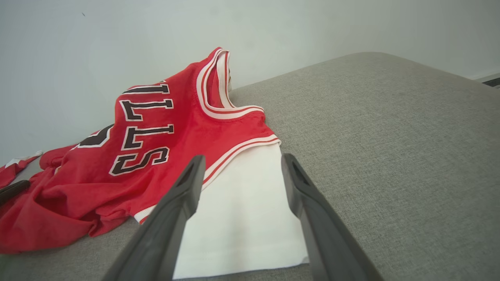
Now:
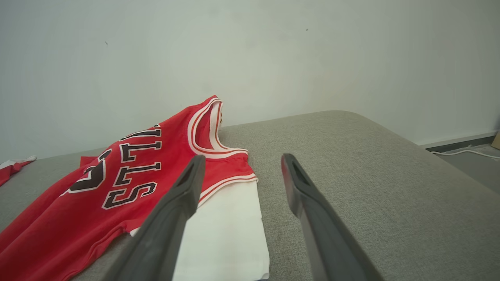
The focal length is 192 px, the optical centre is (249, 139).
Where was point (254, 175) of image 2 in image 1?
[274, 137]
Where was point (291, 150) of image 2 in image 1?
[313, 102]
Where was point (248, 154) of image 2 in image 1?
[264, 113]
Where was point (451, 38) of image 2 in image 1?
out of view
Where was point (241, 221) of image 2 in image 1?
[266, 192]
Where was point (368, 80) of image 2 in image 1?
[393, 13]
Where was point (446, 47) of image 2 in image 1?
out of view
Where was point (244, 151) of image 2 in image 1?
[259, 109]
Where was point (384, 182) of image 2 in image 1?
[442, 125]
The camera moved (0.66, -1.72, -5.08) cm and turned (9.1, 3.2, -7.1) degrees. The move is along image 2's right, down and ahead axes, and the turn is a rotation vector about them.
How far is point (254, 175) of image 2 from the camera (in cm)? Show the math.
Match in image 1: (274, 137)
Lens distortion: small
With the camera's turn undone = (274, 137) rotated by (-9.1, -3.2, 7.1) degrees = (262, 170)
Disparity in x = 262 - 254 = 8 px, too small to triangulate
Depth by eye ≈ 26.5 cm
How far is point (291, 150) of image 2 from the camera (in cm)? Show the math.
Match in image 1: (313, 102)
Lens distortion: small
With the camera's turn undone = (313, 102) rotated by (-9.1, -3.2, 7.1) degrees = (303, 140)
Disparity in x = 303 - 291 = 12 px
Pixels from centre = 303 - 249 = 54 px
Depth = (focal length * move right - pixels from centre * move ahead) / disparity = (192 * 0.66 - 54 * (-5.08)) / 12 = (126.72 - (-274.32)) / 12 = 401.04 / 12 = 33.4 cm
